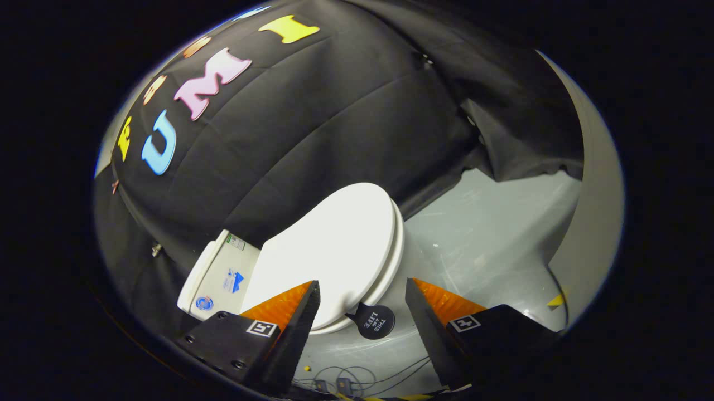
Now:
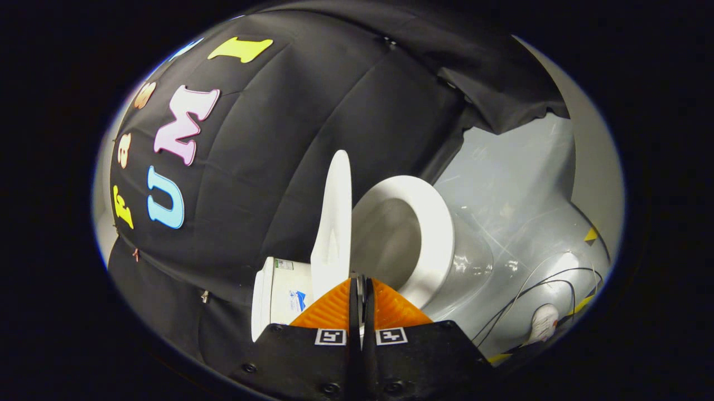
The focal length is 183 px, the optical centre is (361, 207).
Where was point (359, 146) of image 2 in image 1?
[352, 153]
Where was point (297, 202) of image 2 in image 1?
[271, 188]
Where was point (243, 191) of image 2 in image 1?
[228, 161]
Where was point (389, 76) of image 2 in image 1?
[411, 94]
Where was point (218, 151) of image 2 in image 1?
[223, 115]
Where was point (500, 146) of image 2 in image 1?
[495, 194]
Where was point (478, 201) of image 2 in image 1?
[449, 241]
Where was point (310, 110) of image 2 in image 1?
[321, 104]
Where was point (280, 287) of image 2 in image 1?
[222, 262]
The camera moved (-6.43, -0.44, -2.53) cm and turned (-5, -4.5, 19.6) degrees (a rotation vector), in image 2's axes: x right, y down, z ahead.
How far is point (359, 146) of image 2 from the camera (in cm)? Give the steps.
Match in image 1: (352, 153)
Lens distortion: too large to triangulate
Depth by eye: about 67.7 cm
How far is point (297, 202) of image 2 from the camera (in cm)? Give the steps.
Match in image 1: (271, 188)
Lens distortion: too large to triangulate
Depth by eye: about 71.6 cm
